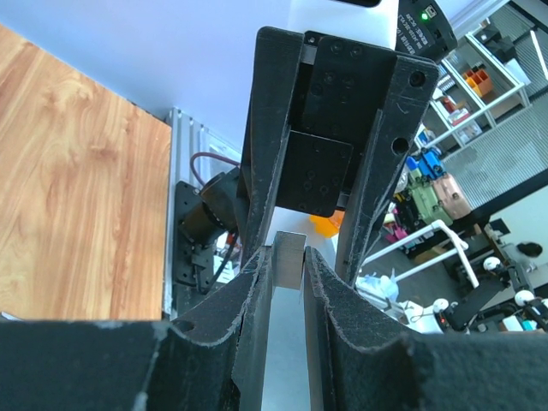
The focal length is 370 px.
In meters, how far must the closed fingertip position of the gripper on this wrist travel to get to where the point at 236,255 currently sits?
0.527

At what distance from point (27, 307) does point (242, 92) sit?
567 millimetres

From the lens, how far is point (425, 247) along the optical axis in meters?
3.634

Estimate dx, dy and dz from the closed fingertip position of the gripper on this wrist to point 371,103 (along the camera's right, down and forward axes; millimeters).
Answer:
(45, -72, 40)

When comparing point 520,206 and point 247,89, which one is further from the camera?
point 520,206

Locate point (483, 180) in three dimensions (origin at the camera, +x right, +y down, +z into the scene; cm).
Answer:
(227.6, -27.5, 391.2)

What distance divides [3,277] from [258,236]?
34.8 cm

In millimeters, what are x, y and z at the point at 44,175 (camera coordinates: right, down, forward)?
(-292, -39, 481)

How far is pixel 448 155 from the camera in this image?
4.155m

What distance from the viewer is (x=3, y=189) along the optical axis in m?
0.432

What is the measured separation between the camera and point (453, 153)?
4.087m

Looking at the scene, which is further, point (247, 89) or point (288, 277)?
point (247, 89)

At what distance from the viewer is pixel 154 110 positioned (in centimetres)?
79.5

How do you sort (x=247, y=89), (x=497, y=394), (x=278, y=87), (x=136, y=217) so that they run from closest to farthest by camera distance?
(x=497, y=394) < (x=278, y=87) < (x=136, y=217) < (x=247, y=89)

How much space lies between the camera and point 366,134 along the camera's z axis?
0.196 meters

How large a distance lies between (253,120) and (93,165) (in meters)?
0.450

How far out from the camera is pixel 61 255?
43.8cm

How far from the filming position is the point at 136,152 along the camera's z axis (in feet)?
2.073

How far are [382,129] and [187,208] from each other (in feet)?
1.661

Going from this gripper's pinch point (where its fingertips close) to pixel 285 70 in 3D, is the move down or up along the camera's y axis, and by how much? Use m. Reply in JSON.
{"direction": "up", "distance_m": 0.083}

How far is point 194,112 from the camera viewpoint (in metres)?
0.814

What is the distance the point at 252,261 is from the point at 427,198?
410.6cm

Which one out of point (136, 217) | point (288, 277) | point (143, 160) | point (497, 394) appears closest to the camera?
point (497, 394)

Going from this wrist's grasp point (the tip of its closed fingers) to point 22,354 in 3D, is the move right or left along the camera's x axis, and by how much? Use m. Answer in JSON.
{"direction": "left", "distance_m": 0.027}

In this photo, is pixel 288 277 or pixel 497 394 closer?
pixel 497 394

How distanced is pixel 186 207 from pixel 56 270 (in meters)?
0.245

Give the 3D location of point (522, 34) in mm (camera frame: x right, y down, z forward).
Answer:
(2747, -1889, 3948)
